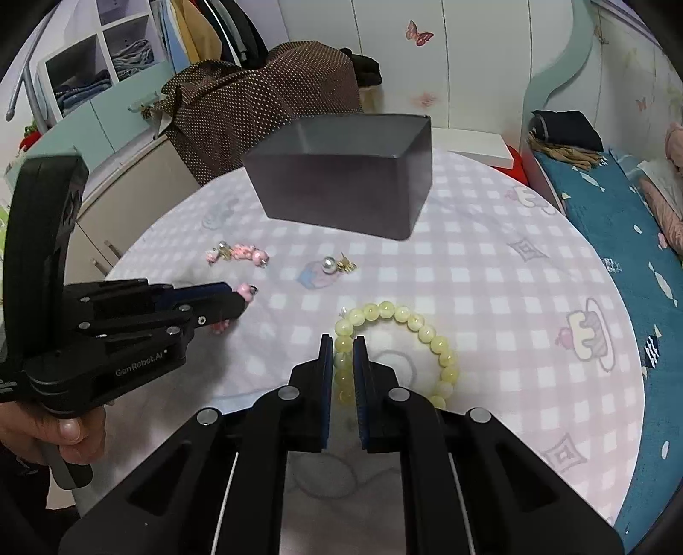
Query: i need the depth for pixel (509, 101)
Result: Approximately 81.9cm
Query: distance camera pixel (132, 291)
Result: Approximately 13.3cm
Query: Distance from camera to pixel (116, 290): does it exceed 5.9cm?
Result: Yes
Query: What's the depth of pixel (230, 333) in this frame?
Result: Approximately 16.8cm
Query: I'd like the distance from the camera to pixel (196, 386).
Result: Approximately 14.5cm
